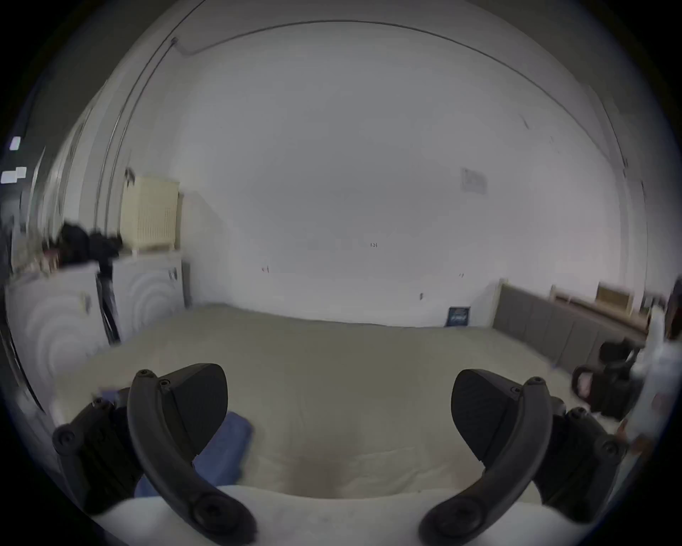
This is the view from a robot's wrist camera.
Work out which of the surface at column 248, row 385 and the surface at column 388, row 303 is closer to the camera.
The surface at column 248, row 385.

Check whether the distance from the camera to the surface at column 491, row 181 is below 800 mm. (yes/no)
No.

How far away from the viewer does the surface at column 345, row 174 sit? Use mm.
Roughly 1088 mm.

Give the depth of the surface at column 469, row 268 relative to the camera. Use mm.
Roughly 1170 mm.

